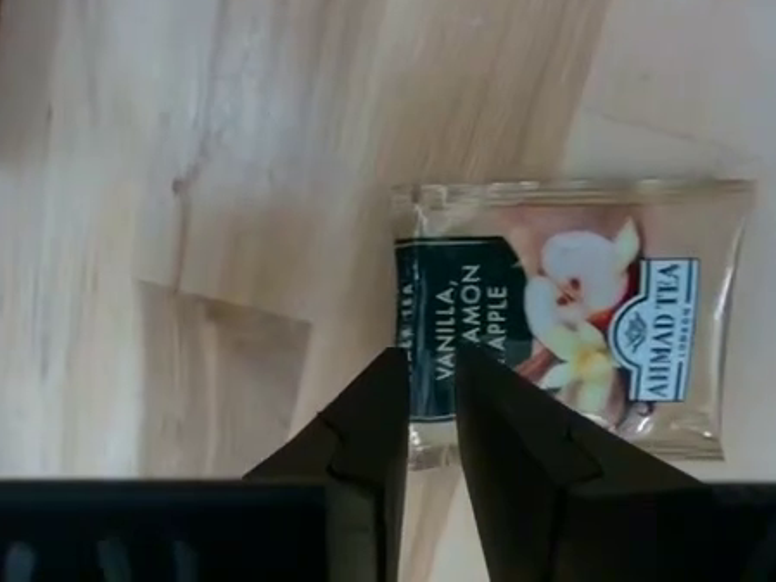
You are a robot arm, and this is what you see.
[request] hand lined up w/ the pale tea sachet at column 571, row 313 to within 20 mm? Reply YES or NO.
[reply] NO
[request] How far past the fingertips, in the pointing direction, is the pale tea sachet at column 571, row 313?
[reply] The forward offset of the pale tea sachet at column 571, row 313 from the gripper's fingertips along the approach axis is 16 mm.
